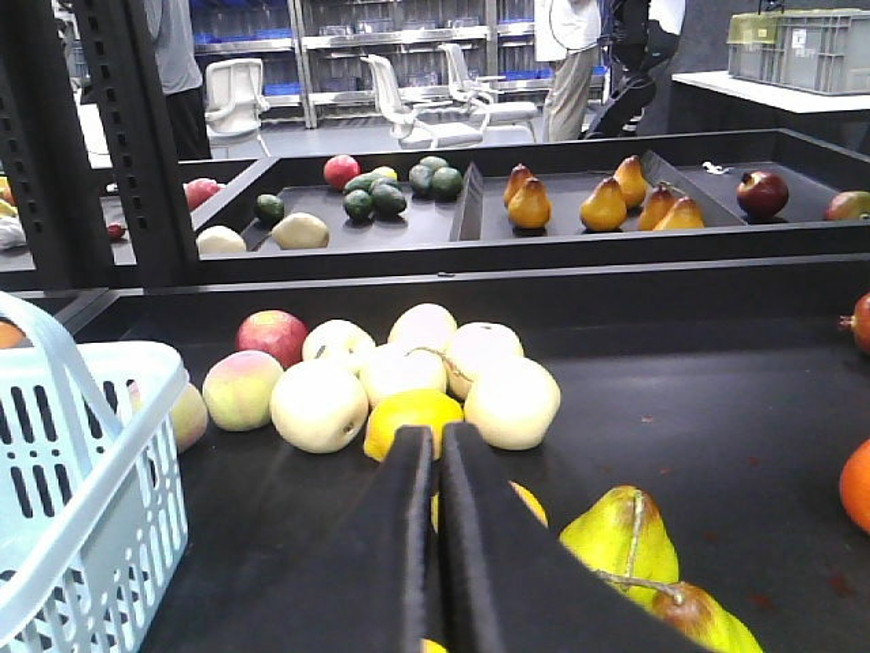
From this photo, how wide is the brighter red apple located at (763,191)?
82 mm
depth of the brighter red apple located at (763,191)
1114 mm
